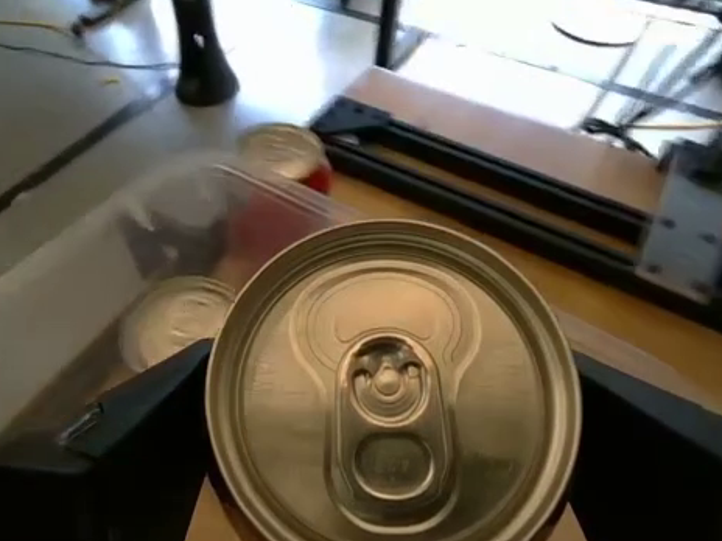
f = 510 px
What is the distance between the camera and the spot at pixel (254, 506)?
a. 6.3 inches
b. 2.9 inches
b
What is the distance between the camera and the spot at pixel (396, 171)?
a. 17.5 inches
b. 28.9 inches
a
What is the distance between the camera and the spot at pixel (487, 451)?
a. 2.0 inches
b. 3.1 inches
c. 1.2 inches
b
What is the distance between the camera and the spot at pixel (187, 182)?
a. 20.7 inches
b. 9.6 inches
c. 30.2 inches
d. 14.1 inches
b
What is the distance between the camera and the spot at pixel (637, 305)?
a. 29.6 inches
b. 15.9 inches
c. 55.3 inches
b
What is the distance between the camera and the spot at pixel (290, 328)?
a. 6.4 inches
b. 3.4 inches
b
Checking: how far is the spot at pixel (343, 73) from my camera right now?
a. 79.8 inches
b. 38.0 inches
a
